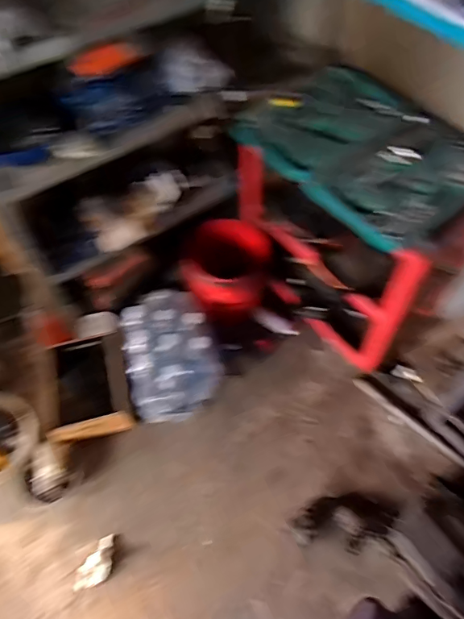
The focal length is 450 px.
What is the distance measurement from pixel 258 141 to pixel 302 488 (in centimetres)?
105.3

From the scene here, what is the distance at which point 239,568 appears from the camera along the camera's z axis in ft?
4.339

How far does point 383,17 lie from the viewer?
4.406ft

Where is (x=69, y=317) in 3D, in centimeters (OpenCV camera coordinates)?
(-54.2, 2.8, 151.3)

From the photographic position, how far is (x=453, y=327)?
1600 mm

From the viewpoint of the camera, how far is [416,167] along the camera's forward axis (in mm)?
1156

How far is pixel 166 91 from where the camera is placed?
4.303ft

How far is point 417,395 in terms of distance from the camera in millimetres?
1490

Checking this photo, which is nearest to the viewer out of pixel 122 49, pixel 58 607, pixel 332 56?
pixel 122 49

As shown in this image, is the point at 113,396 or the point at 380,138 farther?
the point at 113,396

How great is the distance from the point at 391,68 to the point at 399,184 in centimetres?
52.7

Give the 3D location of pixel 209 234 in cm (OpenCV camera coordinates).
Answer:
(-7.7, -25.2, 151.9)

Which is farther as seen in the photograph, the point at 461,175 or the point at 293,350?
the point at 293,350

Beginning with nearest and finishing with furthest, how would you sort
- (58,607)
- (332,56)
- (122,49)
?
1. (122,49)
2. (58,607)
3. (332,56)

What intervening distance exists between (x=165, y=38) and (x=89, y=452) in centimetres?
127.4

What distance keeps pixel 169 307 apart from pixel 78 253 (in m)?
0.342

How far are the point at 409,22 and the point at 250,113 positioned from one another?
0.520 m

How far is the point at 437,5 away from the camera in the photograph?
3.933 ft

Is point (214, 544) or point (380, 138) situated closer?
point (380, 138)

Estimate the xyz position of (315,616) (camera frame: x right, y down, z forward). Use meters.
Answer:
(0.230, 0.844, 1.249)

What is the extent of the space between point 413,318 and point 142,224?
1.017 m

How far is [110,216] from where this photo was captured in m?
1.376

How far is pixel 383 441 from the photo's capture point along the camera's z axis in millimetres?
1514
